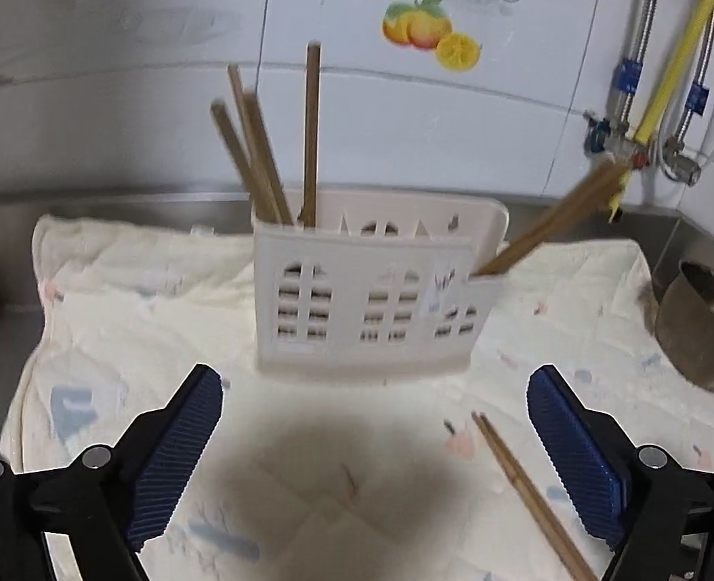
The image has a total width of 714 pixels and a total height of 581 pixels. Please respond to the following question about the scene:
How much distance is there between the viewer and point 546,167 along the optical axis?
0.43 m

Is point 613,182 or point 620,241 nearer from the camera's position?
point 613,182

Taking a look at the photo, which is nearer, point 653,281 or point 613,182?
point 613,182

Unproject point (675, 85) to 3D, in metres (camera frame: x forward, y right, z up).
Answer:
(0.347, 0.384, 0.238)

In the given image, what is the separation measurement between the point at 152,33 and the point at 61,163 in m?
0.14

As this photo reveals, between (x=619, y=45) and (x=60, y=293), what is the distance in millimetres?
639

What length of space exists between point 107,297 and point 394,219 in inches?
10.45

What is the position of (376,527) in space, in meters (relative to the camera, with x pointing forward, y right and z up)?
(0.243, 0.011, -0.157)

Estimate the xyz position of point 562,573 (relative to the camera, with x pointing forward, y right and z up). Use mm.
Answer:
(213, 137, -200)

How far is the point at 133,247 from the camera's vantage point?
31.4 cm

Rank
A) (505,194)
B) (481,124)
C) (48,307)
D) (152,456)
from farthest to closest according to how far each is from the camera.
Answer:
(505,194)
(481,124)
(48,307)
(152,456)

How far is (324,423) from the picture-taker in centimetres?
30.7

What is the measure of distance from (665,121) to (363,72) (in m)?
0.40

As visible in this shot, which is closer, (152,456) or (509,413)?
(152,456)

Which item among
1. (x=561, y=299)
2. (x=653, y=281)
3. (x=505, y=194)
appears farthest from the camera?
(x=653, y=281)

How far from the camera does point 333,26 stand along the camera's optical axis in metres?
0.29

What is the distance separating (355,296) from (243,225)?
0.424 ft

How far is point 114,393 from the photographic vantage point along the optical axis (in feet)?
0.92

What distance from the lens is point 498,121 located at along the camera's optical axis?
0.38m

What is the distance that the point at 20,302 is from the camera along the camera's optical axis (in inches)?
13.12

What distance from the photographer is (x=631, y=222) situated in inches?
19.24

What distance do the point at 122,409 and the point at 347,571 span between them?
19.7 centimetres

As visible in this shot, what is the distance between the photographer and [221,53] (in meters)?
0.28
